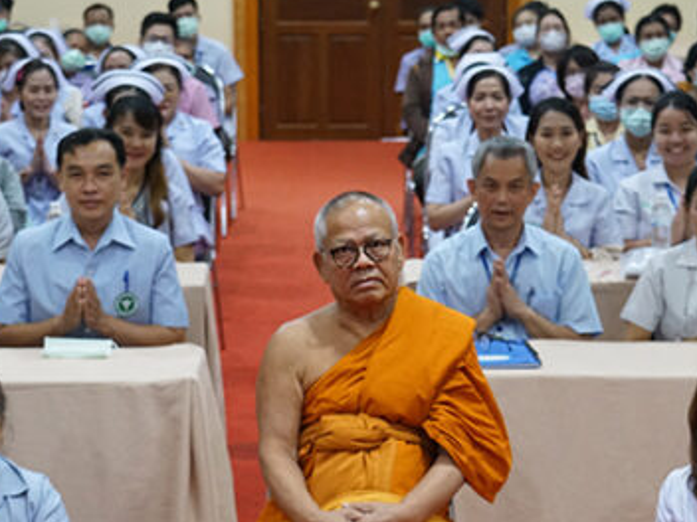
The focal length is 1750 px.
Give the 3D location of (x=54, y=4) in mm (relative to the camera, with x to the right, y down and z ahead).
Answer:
(-2339, -2037, 14006)

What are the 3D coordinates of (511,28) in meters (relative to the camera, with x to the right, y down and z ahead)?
(1.30, -1.85, 14.12)

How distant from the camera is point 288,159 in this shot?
13.2 m

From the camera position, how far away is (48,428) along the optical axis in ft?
12.3

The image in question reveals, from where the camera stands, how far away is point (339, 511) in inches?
123

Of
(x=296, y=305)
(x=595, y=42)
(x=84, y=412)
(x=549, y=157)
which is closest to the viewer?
(x=84, y=412)

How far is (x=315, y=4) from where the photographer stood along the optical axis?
14297mm

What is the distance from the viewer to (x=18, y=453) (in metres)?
3.76

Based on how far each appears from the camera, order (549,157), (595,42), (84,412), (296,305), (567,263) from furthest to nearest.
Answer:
(595,42) > (296,305) > (549,157) > (567,263) > (84,412)

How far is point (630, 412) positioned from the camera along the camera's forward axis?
148 inches

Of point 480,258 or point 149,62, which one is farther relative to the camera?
point 149,62

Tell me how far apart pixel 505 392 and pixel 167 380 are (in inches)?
28.6

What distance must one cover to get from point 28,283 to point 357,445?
1.57 m

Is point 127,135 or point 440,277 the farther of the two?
point 127,135

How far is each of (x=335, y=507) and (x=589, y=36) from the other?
11.3 m

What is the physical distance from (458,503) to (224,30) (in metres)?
10.7

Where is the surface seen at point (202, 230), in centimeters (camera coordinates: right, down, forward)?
(-55, -12, 660)

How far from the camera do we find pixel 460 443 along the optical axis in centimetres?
320

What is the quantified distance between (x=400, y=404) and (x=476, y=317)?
1264 mm

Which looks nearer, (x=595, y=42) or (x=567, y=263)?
(x=567, y=263)

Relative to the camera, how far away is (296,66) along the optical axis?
14364mm

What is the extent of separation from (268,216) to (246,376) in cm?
380

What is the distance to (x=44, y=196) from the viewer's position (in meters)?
7.19
